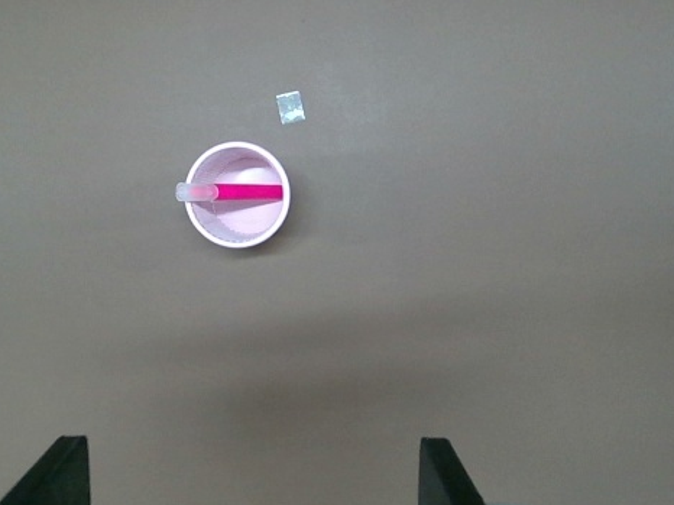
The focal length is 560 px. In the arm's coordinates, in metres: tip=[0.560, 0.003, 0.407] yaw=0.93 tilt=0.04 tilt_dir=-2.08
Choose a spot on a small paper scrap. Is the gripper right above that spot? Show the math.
Small paper scrap: pixel (291, 109)
Spot straight below the gripper: (298, 261)
Gap right in the image: about -0.006 m
Gap up in the image: about 0.153 m
Image right, in the arm's axes = (cos(yaw), sin(yaw)) = (cos(0.93), sin(0.93)) = (0.598, 0.802)
Image up, in the arm's axes = (-sin(yaw), cos(yaw)) = (-0.802, 0.598)
Move = gap right * image right + gap up * image up = -0.006 * (0.598, 0.802) + 0.153 * (-0.802, 0.598) = (-0.126, 0.087) m
Target = tip + move = (0.560, 0.003) + (-0.126, 0.087) = (0.434, 0.090) m
Distance to move = sqrt((-0.126)^2 + 0.087^2) = 0.153 m
Lined up (within 0.02 m)? 0.153 >= 0.02, so no
